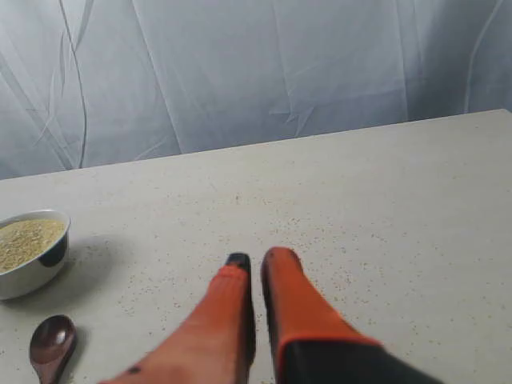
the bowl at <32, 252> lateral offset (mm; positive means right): -255
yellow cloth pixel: No yellow cloth in this image.
